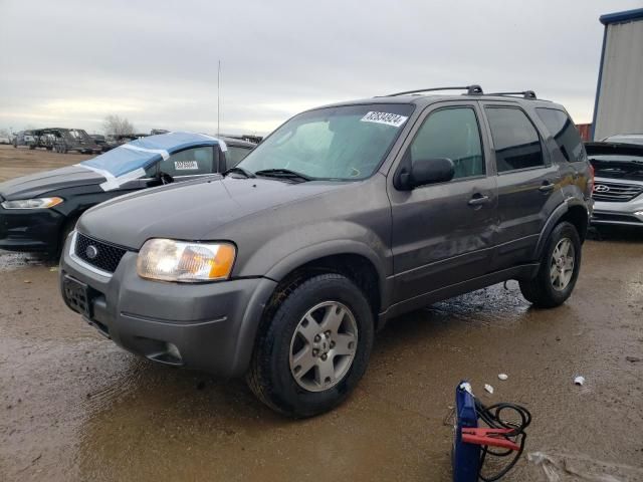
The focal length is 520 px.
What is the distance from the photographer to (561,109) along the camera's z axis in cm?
475

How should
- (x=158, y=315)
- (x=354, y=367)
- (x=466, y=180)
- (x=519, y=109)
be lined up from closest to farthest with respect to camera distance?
1. (x=158, y=315)
2. (x=354, y=367)
3. (x=466, y=180)
4. (x=519, y=109)

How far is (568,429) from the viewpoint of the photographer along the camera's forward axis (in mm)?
2760

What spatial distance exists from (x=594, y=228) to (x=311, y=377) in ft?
22.8

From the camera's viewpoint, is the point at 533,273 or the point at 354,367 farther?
the point at 533,273

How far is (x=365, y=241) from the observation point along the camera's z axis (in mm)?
2932

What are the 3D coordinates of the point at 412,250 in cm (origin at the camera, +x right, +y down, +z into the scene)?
(56, 6, 322)

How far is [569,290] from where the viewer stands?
479cm

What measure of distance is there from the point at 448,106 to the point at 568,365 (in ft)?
6.40

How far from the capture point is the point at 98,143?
35.3 m

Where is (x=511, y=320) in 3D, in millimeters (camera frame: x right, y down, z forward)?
(1619, 679, 4449)

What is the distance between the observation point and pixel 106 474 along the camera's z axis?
237 cm

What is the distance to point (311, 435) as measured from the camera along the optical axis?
2.70 m

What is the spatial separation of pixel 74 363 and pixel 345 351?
1869 millimetres

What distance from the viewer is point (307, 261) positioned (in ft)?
8.76

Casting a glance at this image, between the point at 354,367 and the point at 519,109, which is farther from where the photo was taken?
the point at 519,109

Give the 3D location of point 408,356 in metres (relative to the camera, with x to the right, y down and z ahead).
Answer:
(0.61, 0.82, 3.68)

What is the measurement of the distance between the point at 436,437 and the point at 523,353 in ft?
4.51

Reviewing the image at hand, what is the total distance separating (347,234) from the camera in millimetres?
2852

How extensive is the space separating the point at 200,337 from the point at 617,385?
8.56 feet

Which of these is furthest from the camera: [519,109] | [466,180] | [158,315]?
[519,109]

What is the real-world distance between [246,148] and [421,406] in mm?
4774

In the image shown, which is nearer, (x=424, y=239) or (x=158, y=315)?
(x=158, y=315)
